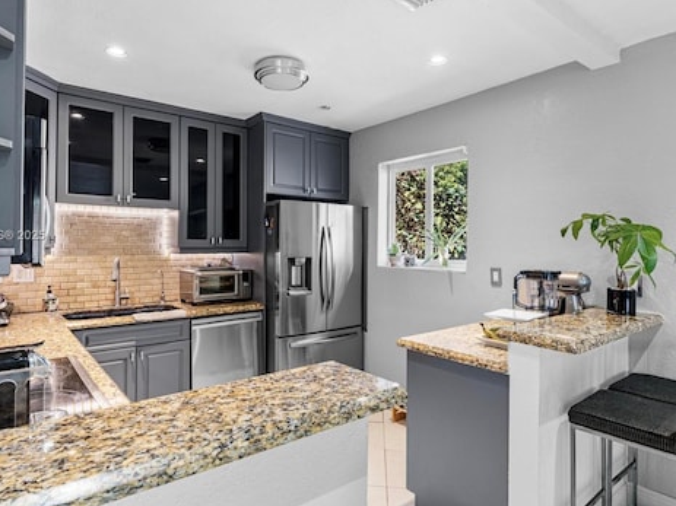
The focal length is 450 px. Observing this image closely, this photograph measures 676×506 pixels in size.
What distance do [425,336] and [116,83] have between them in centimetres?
255

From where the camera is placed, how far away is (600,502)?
2.18 m

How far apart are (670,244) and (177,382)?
3117 mm

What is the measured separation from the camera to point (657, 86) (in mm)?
2300

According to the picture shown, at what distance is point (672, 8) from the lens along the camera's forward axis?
2015 mm

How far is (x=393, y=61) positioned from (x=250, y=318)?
7.13 feet

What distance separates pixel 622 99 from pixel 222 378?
316 cm

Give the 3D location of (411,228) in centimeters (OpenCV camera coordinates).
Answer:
(61, -21, 379)

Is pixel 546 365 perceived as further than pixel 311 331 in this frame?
No

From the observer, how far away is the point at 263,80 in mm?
2603

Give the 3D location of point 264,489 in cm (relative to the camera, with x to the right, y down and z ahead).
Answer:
(-13, 42, 82)

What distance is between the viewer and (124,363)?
2.97 m

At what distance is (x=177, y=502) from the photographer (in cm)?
72

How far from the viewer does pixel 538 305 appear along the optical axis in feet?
7.96

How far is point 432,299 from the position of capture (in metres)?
3.44

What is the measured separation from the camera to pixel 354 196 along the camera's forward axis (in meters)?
4.15

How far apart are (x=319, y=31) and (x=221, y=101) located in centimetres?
134

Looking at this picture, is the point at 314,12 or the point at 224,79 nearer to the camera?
the point at 314,12

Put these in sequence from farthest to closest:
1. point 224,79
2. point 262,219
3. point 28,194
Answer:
point 262,219 → point 224,79 → point 28,194

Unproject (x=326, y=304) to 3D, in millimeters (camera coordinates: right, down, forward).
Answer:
(-103, 422, 3762)

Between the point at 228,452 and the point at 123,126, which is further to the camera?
the point at 123,126

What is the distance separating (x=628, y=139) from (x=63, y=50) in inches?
122

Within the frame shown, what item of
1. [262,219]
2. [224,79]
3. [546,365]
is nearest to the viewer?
[546,365]
